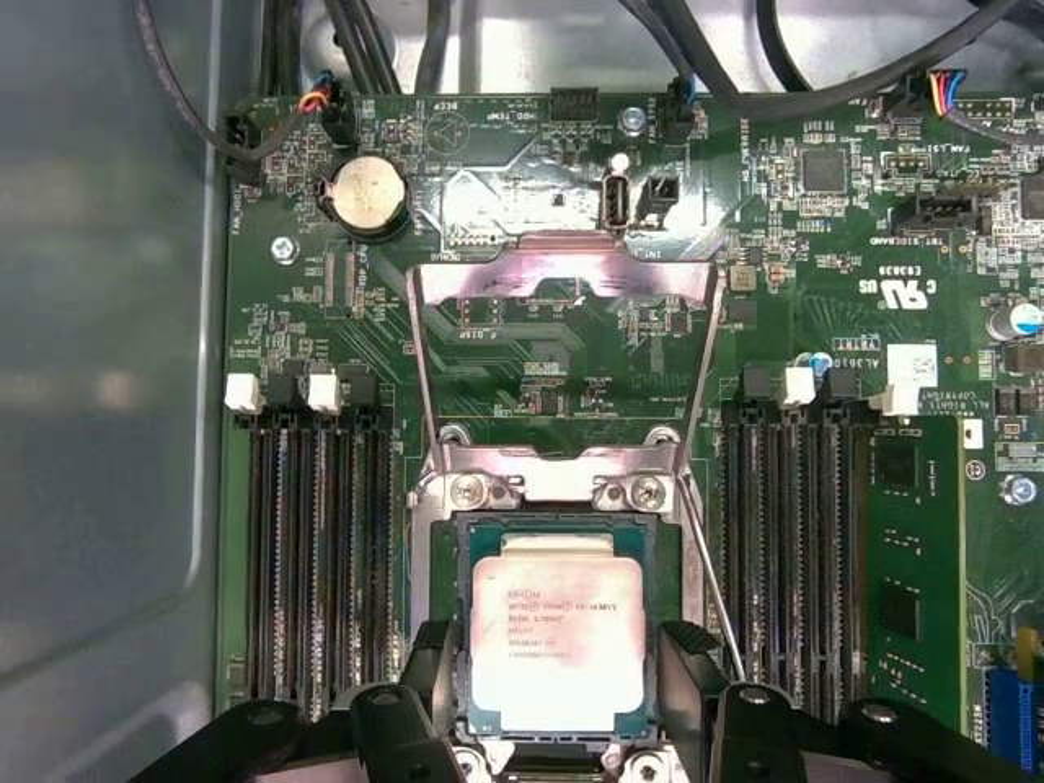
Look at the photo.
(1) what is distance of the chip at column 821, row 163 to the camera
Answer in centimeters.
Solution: 17.3 cm.
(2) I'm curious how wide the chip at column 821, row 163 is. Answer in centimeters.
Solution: 1.1 cm.
